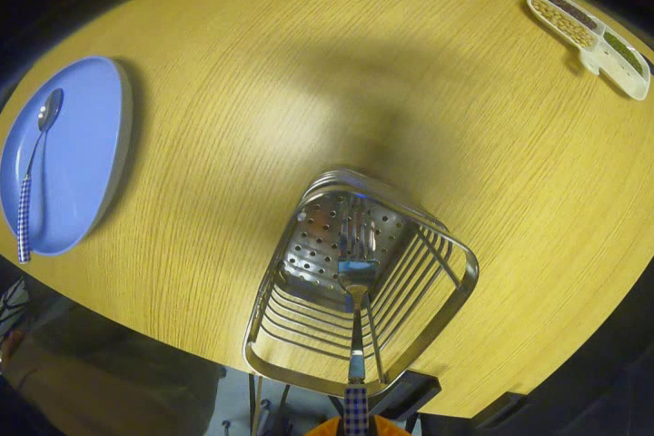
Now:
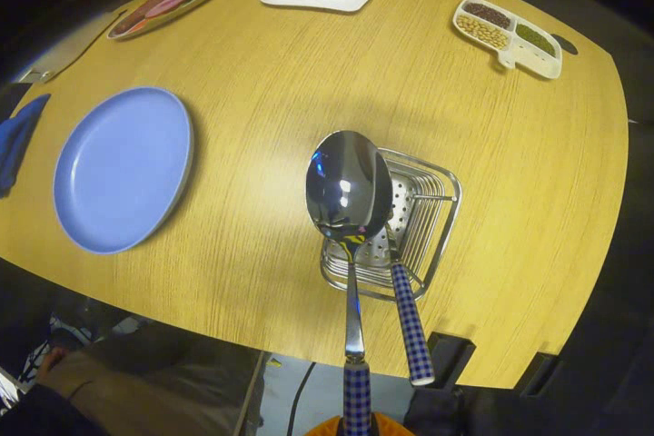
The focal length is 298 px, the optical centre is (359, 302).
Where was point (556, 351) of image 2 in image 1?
[526, 391]
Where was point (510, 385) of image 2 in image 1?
[470, 415]
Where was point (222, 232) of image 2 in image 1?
[157, 232]
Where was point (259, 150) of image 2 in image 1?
[207, 129]
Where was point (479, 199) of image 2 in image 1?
[495, 233]
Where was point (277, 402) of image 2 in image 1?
hidden
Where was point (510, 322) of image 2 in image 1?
[486, 365]
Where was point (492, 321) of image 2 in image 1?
[468, 362]
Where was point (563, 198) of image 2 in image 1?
[597, 244]
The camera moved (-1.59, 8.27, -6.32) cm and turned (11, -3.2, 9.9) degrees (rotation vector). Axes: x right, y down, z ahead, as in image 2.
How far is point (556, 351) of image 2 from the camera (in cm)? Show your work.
Match in image 1: (526, 391)
Lens distortion: too large to triangulate
Estimated depth ≈ 39.0 cm
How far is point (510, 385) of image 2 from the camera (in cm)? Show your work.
Match in image 1: (470, 415)
Lens distortion: too large to triangulate
Estimated depth ≈ 40.2 cm
